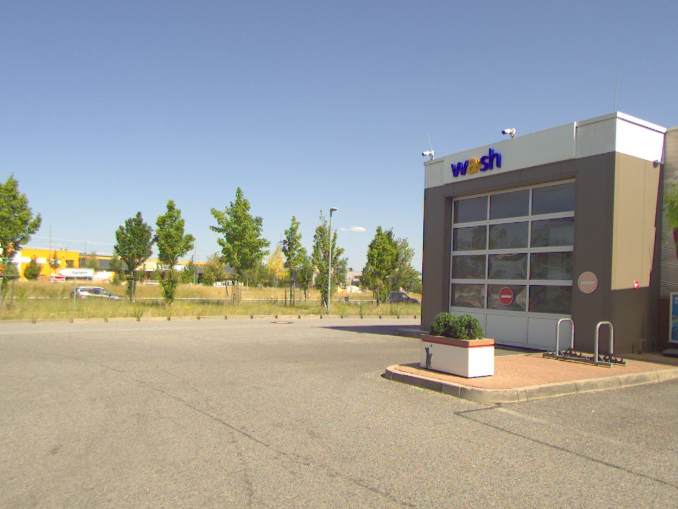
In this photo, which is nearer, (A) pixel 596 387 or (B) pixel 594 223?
(A) pixel 596 387

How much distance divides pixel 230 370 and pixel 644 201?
8.72 metres

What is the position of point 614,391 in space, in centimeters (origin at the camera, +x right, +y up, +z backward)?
(359, -173, -710)

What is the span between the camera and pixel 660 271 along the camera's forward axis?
36.5 ft

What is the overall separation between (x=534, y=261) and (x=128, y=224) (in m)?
23.4

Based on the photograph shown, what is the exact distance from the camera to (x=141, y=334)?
1279 centimetres

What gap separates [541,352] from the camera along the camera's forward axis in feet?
31.2

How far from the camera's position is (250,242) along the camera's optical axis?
30010 mm

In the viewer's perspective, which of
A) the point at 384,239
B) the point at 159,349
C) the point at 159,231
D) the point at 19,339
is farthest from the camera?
the point at 384,239

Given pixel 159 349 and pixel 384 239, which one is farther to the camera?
pixel 384 239

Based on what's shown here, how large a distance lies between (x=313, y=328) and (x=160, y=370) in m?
7.43

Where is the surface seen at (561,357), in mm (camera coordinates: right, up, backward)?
(3661, -1646, -8987)

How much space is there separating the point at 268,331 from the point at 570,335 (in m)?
7.22

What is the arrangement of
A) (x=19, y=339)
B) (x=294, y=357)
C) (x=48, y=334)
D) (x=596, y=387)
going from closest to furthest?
(x=596, y=387)
(x=294, y=357)
(x=19, y=339)
(x=48, y=334)

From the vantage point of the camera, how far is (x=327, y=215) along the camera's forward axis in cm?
2662

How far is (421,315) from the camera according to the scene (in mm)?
14345

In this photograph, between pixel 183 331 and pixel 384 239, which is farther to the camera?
pixel 384 239

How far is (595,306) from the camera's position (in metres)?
10.4

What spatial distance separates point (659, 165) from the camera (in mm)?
11272

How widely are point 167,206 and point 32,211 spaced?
6.16 meters

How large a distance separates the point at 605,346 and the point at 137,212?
91.8ft

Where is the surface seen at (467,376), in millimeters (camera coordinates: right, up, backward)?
(1705, -1574, -7168)

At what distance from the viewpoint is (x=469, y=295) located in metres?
15.5
